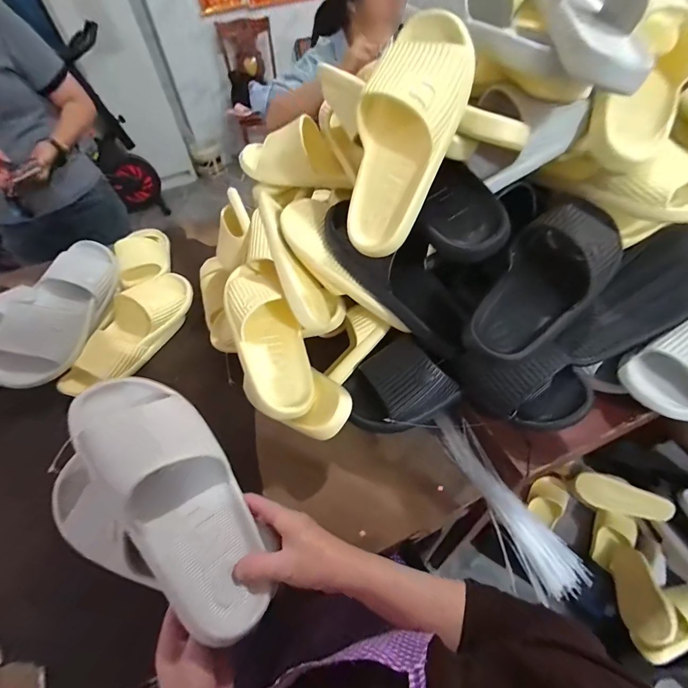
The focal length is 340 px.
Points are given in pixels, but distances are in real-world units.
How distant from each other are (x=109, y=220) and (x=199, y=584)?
130.3cm

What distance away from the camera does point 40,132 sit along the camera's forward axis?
104.9 centimetres

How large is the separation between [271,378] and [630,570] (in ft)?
3.869

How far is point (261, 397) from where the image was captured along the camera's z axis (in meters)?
0.444

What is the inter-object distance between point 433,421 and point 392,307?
0.582ft

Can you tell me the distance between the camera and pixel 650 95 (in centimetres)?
40.2

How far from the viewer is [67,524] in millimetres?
373

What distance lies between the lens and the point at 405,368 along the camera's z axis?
1.557 ft

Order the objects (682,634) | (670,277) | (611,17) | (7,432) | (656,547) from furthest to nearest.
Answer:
1. (656,547)
2. (682,634)
3. (7,432)
4. (670,277)
5. (611,17)

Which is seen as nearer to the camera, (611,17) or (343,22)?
(611,17)

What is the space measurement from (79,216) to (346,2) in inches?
41.25

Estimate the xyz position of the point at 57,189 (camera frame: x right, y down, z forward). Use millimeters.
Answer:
(-863, -465, 1036)

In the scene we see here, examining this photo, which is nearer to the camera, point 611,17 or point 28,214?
point 611,17

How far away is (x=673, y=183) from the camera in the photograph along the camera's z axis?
41.4cm

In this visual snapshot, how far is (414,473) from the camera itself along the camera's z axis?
493mm

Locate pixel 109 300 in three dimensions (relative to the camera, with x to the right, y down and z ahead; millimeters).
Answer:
(-479, -89, 702)

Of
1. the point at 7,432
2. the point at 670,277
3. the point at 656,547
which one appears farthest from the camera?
the point at 656,547

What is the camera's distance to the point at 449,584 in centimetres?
34.0

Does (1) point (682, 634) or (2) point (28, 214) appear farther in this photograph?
(2) point (28, 214)

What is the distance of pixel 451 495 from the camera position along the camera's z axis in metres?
0.468

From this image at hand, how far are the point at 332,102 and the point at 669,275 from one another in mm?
523

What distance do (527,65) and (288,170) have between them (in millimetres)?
358

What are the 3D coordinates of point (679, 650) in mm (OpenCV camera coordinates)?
(806, 736, 827)
